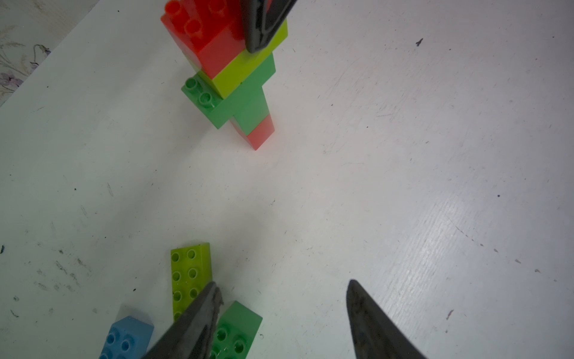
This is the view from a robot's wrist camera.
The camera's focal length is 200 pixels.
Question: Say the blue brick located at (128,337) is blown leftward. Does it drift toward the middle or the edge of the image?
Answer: the edge

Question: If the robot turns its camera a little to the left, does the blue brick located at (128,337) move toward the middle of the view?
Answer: yes

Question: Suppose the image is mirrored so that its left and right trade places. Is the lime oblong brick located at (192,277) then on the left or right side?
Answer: right

